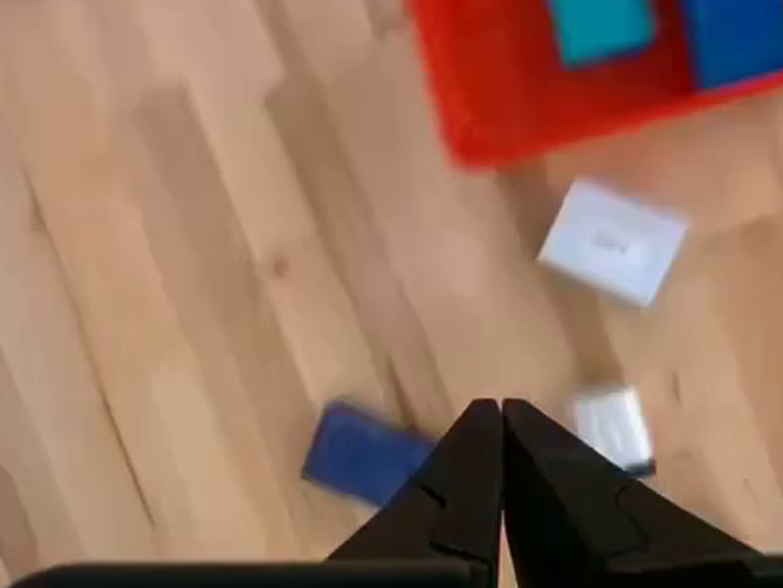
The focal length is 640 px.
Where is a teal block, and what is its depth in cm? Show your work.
Location: (598, 6)
Opposite edges: (555, 22), (657, 22)
Apparent size = 657 - 555 = 102 px
Real size ≈ 3.7 cm
Depth = focal length * real size / apparent size = 640 * 3.7 / 102 = 23.2 cm
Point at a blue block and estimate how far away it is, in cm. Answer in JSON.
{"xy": [737, 14], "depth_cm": 22.8}
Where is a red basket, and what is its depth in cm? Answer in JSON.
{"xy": [520, 106], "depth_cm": 26.3}
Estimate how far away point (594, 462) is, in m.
0.080
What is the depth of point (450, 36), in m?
0.244
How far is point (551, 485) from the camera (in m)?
0.073
